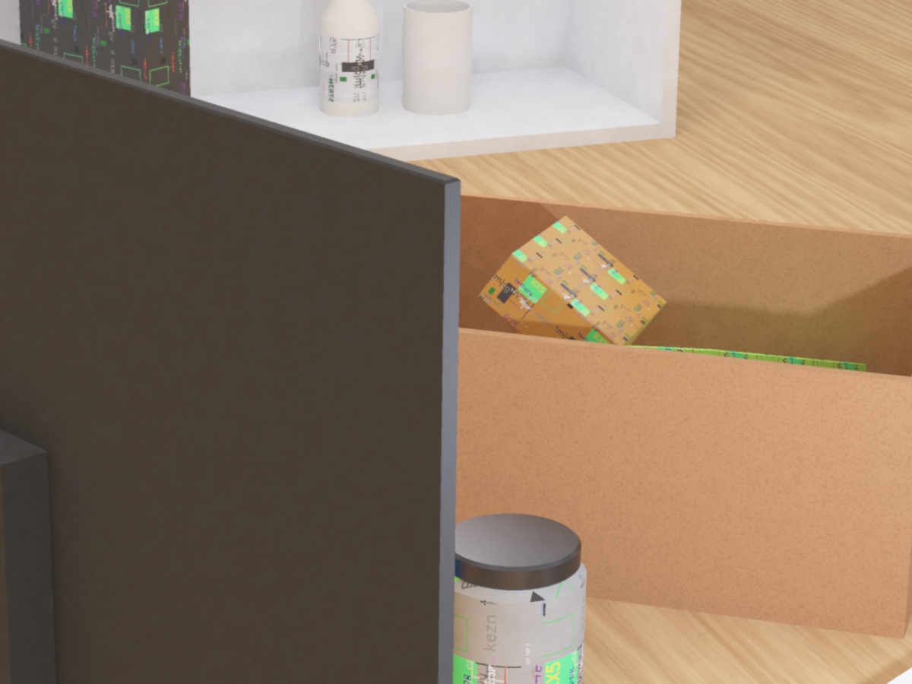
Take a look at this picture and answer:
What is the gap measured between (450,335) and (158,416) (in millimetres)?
191

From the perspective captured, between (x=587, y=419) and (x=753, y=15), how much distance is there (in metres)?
1.717

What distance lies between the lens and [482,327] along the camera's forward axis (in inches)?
79.64

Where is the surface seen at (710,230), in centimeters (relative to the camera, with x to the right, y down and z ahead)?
(18.2, -8.0, 194.9)

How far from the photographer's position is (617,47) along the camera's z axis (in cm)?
287.0

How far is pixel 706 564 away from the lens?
1.712 metres

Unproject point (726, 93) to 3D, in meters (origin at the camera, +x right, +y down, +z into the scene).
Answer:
(0.295, -0.272, 2.974)

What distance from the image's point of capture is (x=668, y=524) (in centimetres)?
171.1

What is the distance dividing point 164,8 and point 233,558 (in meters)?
1.523

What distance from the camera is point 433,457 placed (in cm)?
102.8

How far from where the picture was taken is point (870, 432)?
5.426 feet

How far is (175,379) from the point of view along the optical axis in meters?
1.137

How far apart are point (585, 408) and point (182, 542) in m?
0.577

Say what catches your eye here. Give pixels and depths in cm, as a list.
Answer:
- jar (518,601): 154.7 cm

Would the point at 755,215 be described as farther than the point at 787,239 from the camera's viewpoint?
Yes

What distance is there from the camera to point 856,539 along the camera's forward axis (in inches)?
66.10

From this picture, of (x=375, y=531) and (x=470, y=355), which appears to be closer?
(x=375, y=531)

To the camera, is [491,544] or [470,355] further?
[470,355]
